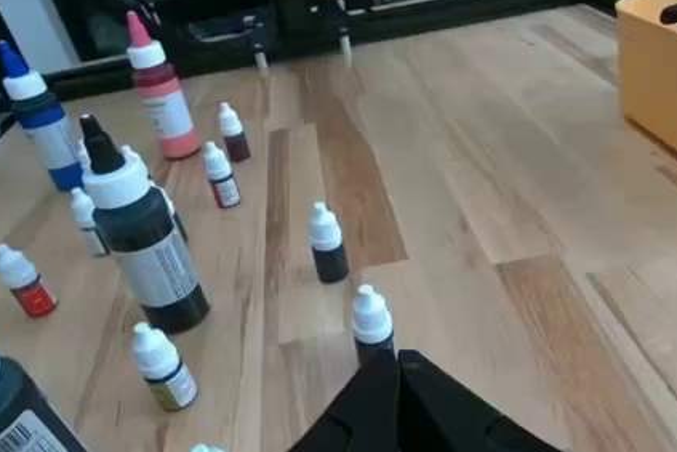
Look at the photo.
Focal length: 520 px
will need to grip the tiny white-capped bottle at x=167, y=374, how wide is it
0.7 inches
Need depth of the tiny white-capped bottle at x=167, y=374 from the camera.
9.1 inches
